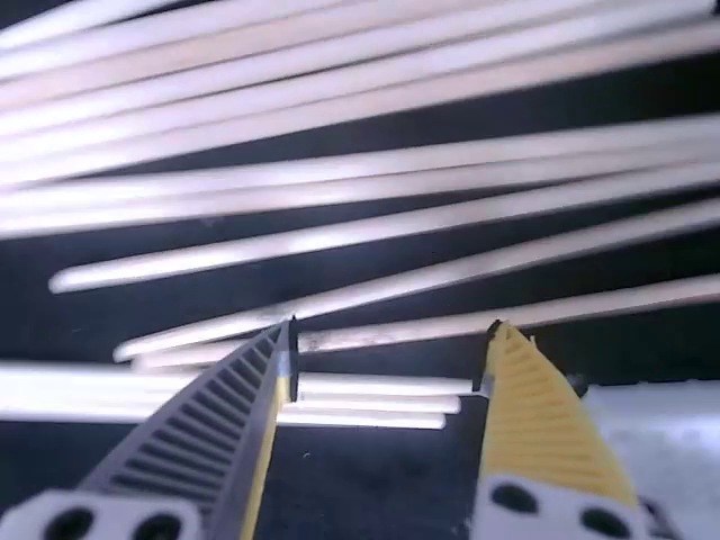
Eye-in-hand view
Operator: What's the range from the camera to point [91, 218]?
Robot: It's roughly 0.149 metres from the lens.
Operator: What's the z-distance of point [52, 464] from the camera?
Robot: Somewhere near 0.186 metres.
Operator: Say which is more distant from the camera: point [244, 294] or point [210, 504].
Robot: The more distant is point [244, 294].
